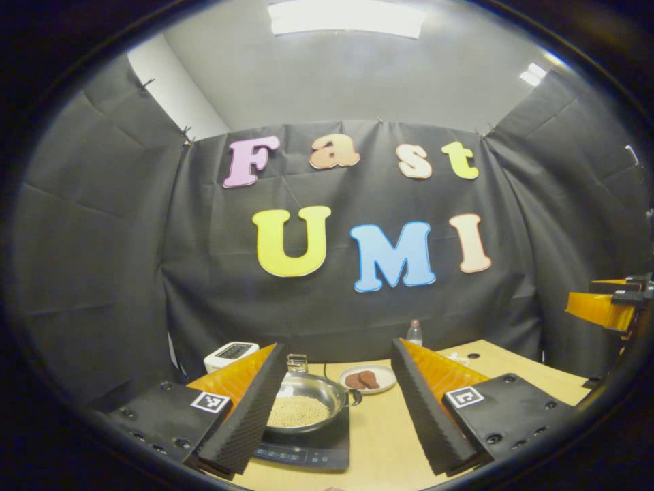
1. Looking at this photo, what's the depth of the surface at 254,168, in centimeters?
About 105.7 cm from the camera.
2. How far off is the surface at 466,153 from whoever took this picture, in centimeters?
Around 102.1 cm.
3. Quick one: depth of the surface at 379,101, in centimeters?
Somewhere near 208.3 cm.
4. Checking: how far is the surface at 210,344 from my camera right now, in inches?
Close to 32.4 in.
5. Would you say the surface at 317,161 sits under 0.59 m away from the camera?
no
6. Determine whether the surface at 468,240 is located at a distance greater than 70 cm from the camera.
yes
